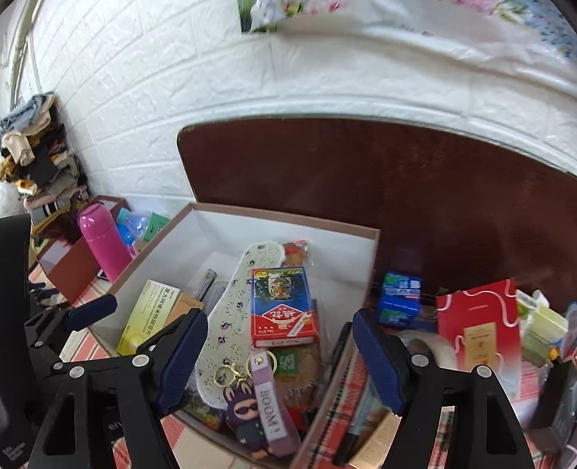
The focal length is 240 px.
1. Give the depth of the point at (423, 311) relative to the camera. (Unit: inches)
Depth: 11.0 in.
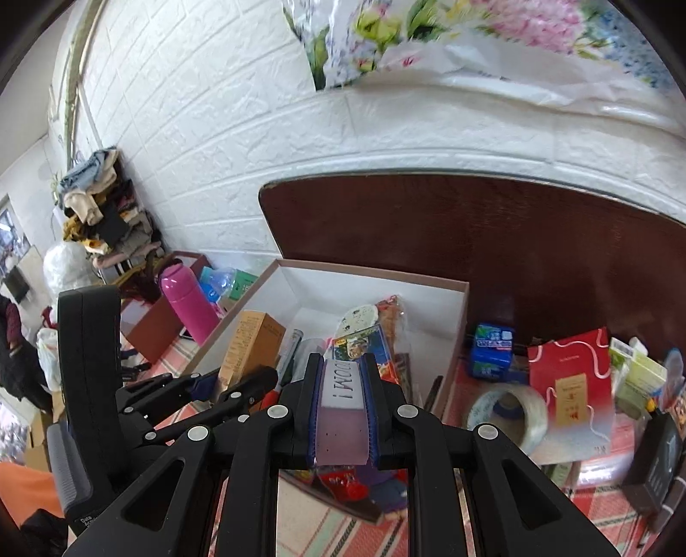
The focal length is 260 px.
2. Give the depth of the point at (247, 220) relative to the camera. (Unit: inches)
Depth: 16.5 in.
